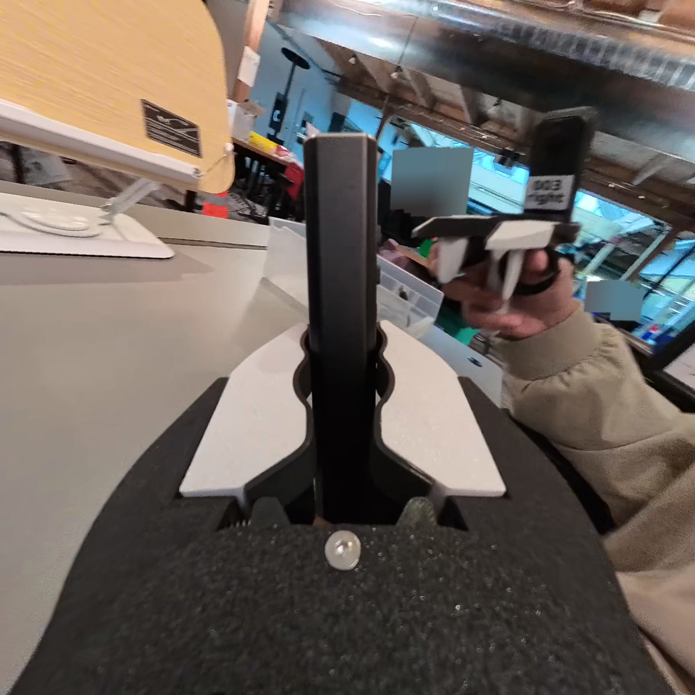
What is the depth value of the tan sleeve near (586, 395), in cm? -> 33.2
What is the depth value of the black USB hub near (340, 263), in cm? -> 9.6
What is the depth value of the tilted wooden board near (113, 75), in cm? -> 30.6
What is the depth value of point (218, 144), in cm? -> 41.4
What is the depth value of point (677, 274), in cm? -> 490.8
What is the depth value of point (354, 466), in cm? -> 11.1
